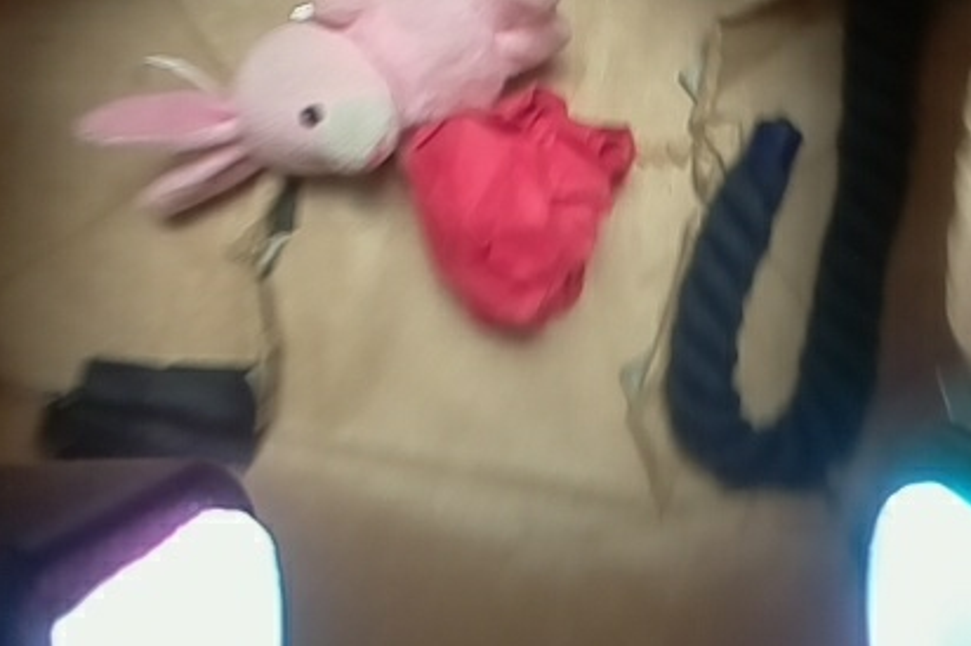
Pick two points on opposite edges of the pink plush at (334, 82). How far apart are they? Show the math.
Real span ≈ 4.2 cm
Endpoints: (299, 15), (377, 164)
Span in the image = √((377 − 299)² + (164 − 15)²) = 168 px
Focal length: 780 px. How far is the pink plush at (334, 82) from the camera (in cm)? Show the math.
Distance from the camera = focal length × real span ÷ span in the image = 780 × 4.2 ÷ 168 = 19.5 cm
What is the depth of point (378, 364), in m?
0.21
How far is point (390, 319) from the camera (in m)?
0.21
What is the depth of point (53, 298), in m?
0.20
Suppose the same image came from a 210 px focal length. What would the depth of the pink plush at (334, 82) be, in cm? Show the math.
Distance from the camera = focal length × real span ÷ span in the image = 210 × 4.2 ÷ 168 = 5.2 cm
